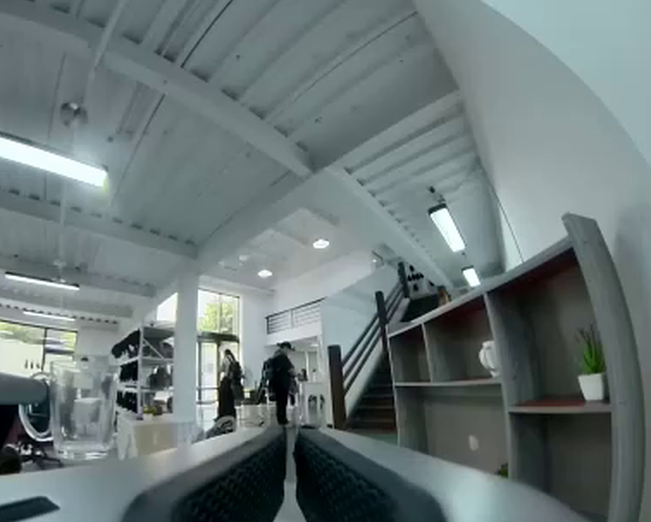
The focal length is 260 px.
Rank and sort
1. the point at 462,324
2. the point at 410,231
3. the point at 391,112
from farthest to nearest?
the point at 410,231 > the point at 391,112 > the point at 462,324

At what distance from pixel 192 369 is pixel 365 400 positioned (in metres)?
2.808

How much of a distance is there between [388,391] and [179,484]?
4520 mm

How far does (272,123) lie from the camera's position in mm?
1898

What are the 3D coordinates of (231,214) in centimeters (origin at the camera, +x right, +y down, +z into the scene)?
(-103.8, -53.9, 280.9)

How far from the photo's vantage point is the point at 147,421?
1.816 metres

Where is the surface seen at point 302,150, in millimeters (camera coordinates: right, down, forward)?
(-181, -930, 2142)

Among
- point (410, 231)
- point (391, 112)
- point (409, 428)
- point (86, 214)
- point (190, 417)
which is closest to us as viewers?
point (409, 428)

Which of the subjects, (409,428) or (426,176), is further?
(426,176)

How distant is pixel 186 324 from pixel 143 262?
127.8cm

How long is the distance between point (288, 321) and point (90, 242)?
3918 mm

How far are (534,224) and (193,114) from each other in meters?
2.253

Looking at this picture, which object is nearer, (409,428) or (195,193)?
(409,428)

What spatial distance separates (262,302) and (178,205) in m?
3.481

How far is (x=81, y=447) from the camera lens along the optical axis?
160 millimetres

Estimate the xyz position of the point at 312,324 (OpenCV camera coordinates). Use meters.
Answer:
(-0.258, 1.331, 5.332)

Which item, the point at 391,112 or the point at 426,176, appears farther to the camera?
the point at 426,176

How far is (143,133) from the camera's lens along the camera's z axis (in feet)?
5.528

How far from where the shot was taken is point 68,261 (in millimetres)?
2914

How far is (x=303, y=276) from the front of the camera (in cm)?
587.7

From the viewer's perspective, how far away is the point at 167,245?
2.969 m

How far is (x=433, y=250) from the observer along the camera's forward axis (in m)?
4.164

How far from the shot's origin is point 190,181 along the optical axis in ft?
7.417
